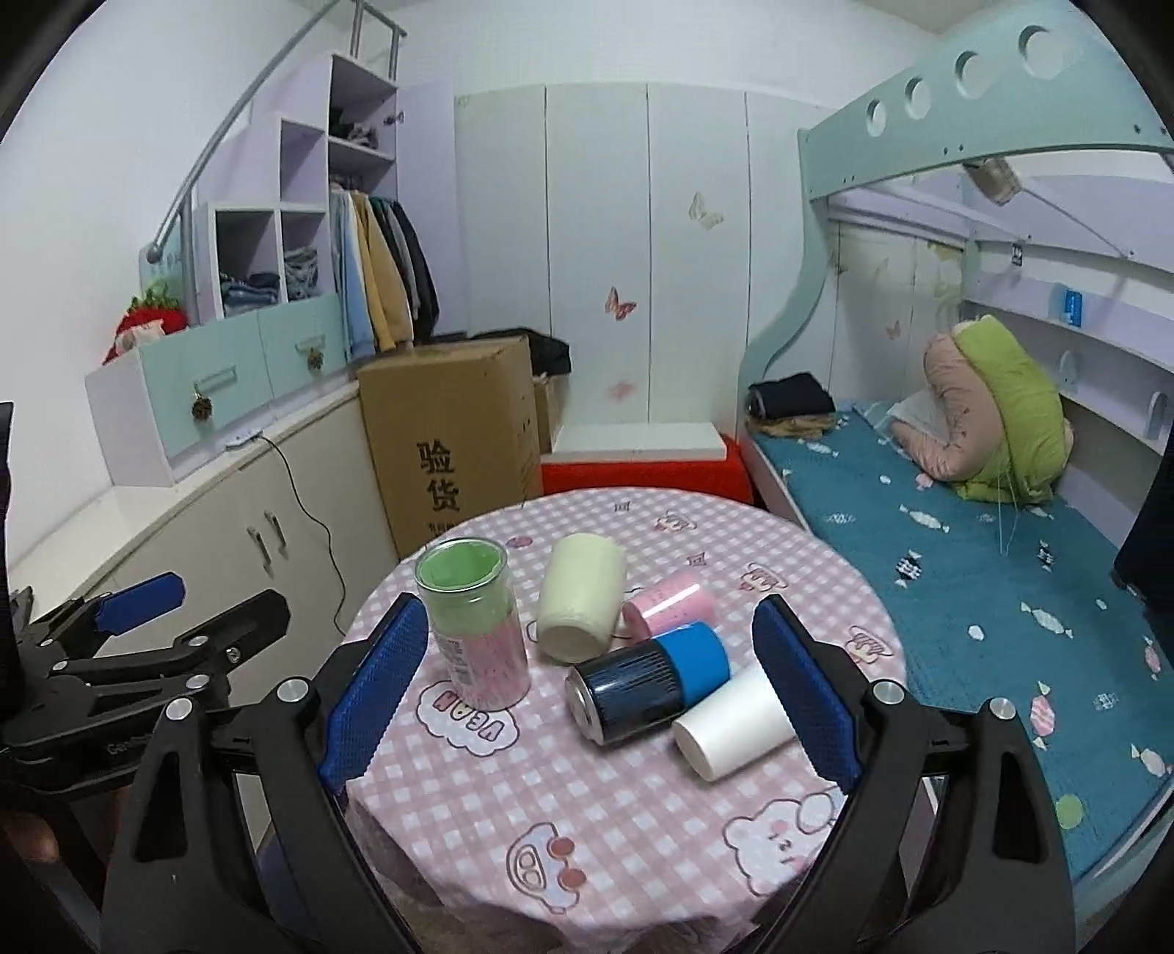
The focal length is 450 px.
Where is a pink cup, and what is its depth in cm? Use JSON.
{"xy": [679, 601], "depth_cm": 36.7}
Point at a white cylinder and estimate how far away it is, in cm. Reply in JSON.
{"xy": [580, 597], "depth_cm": 36.3}
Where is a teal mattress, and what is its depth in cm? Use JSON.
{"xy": [952, 574], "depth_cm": 78.7}
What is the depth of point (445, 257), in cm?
155.2
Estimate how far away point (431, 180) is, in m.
1.407
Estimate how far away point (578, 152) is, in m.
1.414
